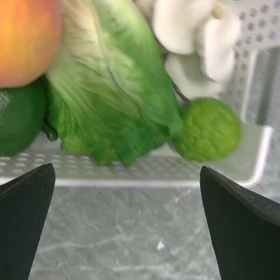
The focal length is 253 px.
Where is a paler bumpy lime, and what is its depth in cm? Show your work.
Location: (209, 129)
Edges: (198, 161), (219, 101)
Size in the image = √((219 - 198)² + (161 - 101)²) = 64 px
Actual size ≈ 6.7 cm
Depth = focal length × actual size / size in the image = 253 × 6.7 / 64 = 26.5 cm
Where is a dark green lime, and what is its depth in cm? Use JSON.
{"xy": [1, 116], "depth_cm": 18.3}
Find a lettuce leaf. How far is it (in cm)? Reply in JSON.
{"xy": [112, 98], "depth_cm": 19.4}
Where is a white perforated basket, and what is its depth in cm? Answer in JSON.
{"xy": [94, 173], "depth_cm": 22.2}
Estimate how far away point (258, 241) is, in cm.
7.8
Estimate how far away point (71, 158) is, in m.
0.248
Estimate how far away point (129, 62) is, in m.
0.184
